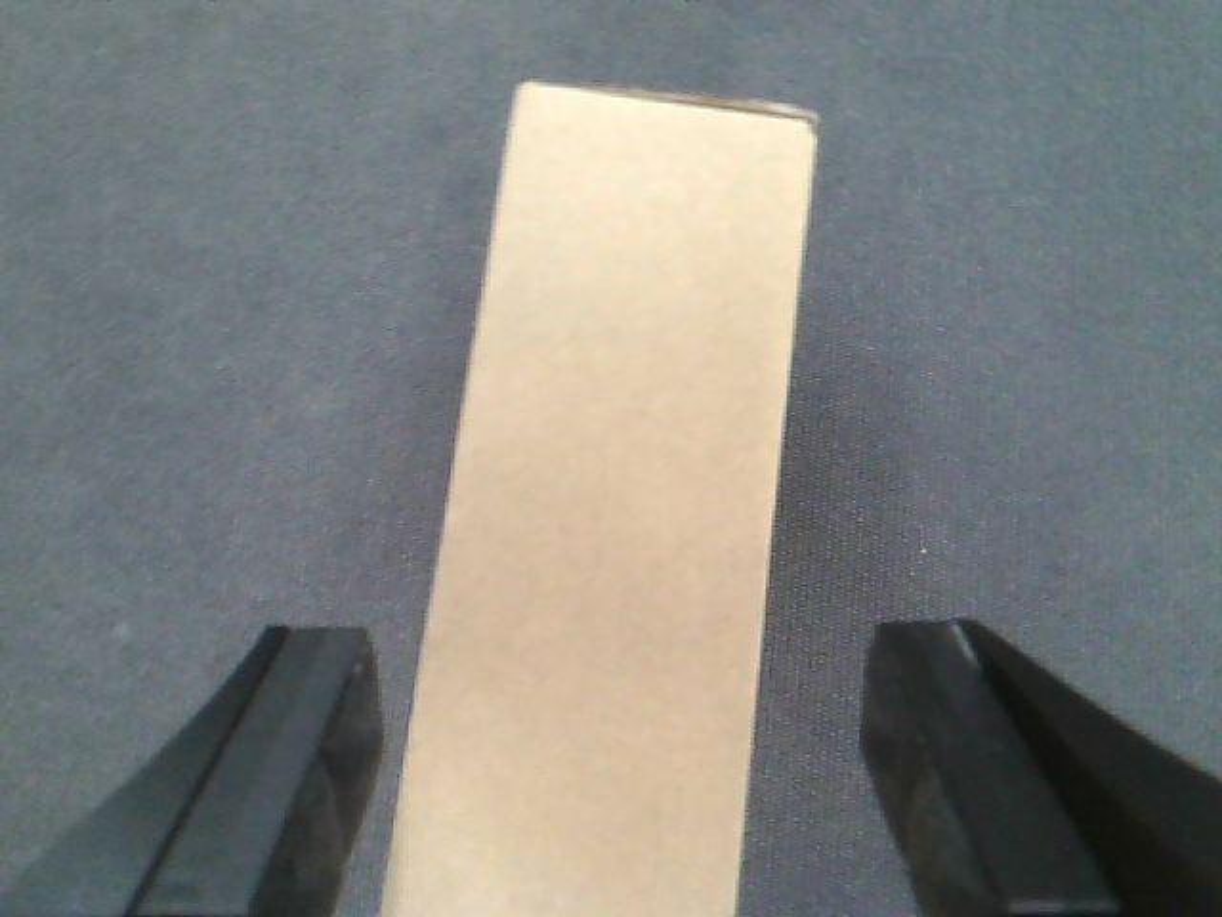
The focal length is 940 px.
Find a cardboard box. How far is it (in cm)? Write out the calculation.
Position in the image: (575, 772)
Edge pixels: (449, 497), (768, 530)
Size in the image = sqrt((768 - 449)**2 + (530 - 497)**2) = 321 px
True size ~ 5.2 cm
Distance = focal length * true size / size in the image = 940 * 5.2 / 321 = 15.2 cm
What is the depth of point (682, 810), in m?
0.15
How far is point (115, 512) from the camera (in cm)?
31.0
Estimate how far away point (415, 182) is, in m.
0.33
